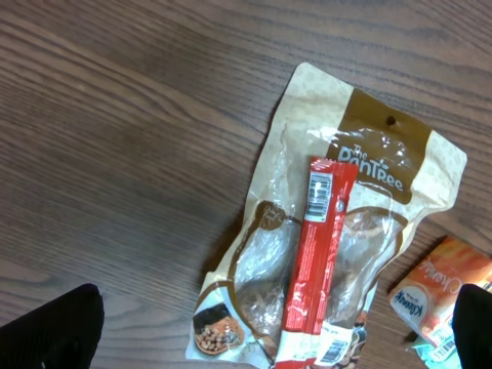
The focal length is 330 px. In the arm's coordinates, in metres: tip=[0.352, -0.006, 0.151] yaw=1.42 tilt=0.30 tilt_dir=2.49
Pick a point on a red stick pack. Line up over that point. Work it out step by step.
Red stick pack: at (304, 350)
Where the gripper would land: (240, 189)
Error right in the picture ≈ 0.044 m
Error up in the picture ≈ -0.114 m
Picture right, in the arm's axes = (cos(yaw), sin(yaw)) = (cos(1.42), sin(1.42)) = (0.150, 0.989)
Picture up, in the arm's axes = (-sin(yaw), cos(yaw)) = (-0.989, 0.150)
Move = error right × picture right + error up × picture up = 0.044 × (0.150, 0.989) + (-0.114) × (-0.989, 0.150) = (0.119, 0.026) m
Target = tip + move = (0.352, -0.006) + (0.119, 0.026) = (0.471, 0.020) m
Length of the move = √(0.119² + 0.026²) = 0.122 m
Lined up before moving (within 0.02 m)? 0.122 ≥ 0.02, so no
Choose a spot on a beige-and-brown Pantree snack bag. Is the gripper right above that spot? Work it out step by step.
Beige-and-brown Pantree snack bag: at (336, 124)
Where the gripper would land: (240, 189)
Error right in the picture ≈ 0.065 m
Error up in the picture ≈ 0.048 m
Picture right, in the arm's axes = (cos(yaw), sin(yaw)) = (cos(1.42), sin(1.42)) = (0.150, 0.989)
Picture up, in the arm's axes = (-sin(yaw), cos(yaw)) = (-0.989, 0.150)
Move = error right × picture right + error up × picture up = 0.065 × (0.150, 0.989) + 0.048 × (-0.989, 0.150) = (-0.038, 0.071) m
Target = tip + move = (0.352, -0.006) + (-0.038, 0.071) = (0.314, 0.065) m
Length of the move = √((-0.038)² + 0.071²) = 0.081 m
Lined up (within 0.02 m)? 0.081 ≥ 0.02, so no
